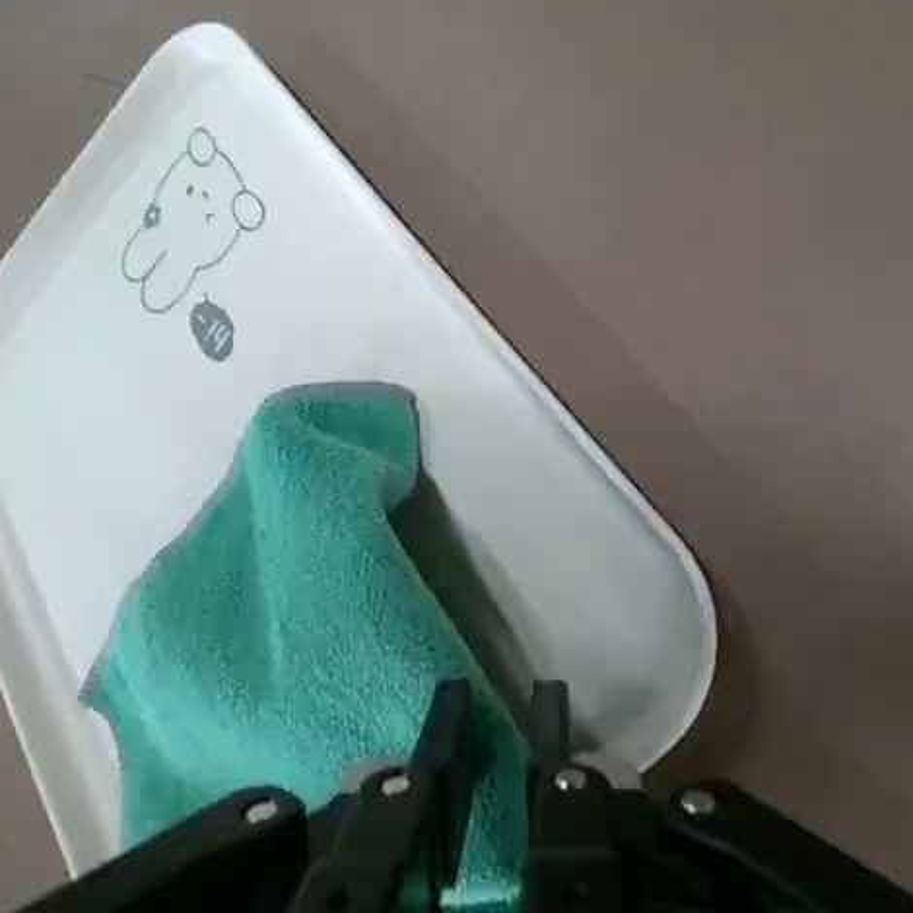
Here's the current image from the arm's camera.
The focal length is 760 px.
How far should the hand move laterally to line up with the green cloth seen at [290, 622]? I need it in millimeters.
left 53 mm
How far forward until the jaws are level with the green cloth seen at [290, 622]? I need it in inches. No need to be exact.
about 1 in
